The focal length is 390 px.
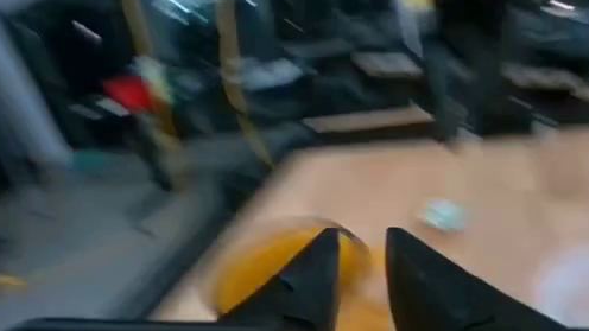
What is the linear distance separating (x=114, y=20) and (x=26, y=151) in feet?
5.83

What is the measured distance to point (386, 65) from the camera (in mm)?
339

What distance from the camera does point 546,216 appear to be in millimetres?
395

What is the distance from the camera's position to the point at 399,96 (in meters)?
0.36

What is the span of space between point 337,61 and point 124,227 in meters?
2.37

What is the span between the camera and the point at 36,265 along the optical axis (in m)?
2.63

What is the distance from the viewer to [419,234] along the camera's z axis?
1.399ft

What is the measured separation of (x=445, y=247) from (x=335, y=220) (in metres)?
0.15

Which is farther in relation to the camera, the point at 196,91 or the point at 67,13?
the point at 67,13

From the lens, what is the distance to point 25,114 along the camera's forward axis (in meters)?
4.25

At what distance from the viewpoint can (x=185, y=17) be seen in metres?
3.49

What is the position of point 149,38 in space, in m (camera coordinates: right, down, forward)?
(-1.309, -1.146, 3.575)

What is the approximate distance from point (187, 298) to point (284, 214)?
0.18m

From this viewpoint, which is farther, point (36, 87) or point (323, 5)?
point (36, 87)

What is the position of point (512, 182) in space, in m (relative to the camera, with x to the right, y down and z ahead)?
(0.282, 0.021, 0.478)

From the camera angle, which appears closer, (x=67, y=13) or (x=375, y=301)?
(x=375, y=301)

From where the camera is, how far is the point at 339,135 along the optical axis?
2.516 ft

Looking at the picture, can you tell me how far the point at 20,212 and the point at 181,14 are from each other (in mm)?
2367

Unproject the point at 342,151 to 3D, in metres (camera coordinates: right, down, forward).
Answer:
(0.092, -0.026, 0.725)

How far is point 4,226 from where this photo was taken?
3.46 meters

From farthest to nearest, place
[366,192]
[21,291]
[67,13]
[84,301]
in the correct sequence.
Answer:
[67,13], [21,291], [84,301], [366,192]

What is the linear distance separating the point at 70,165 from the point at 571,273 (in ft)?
16.58

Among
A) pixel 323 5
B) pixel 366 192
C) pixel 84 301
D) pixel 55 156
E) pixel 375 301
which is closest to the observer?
pixel 375 301
